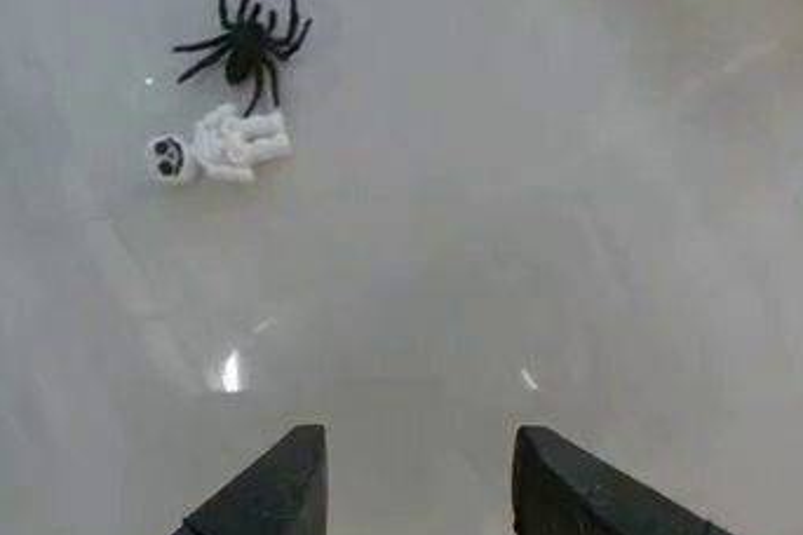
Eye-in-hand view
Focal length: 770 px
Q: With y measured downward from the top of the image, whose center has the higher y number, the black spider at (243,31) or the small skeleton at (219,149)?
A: The small skeleton.
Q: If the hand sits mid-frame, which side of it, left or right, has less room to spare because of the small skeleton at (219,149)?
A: Left.
